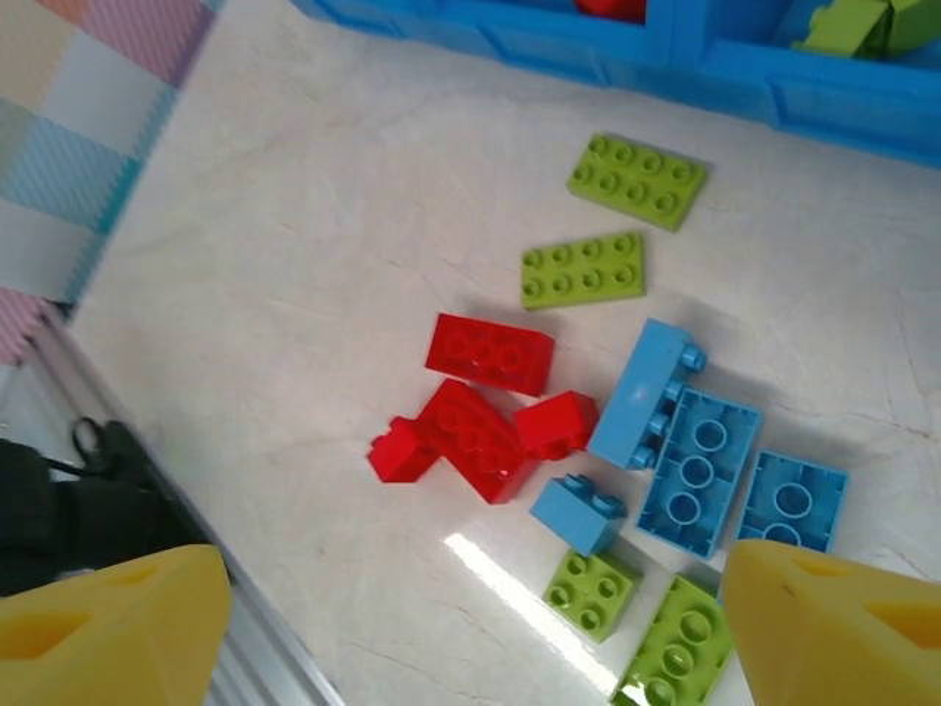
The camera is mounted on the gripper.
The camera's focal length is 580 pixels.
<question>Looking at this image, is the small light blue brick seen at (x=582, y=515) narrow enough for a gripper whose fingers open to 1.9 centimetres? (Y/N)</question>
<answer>N.</answer>
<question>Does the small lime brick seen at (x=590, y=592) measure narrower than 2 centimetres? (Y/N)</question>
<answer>N.</answer>
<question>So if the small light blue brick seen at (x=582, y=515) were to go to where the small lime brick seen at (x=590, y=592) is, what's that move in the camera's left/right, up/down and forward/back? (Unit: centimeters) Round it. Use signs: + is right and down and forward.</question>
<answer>+0, +3, +0</answer>
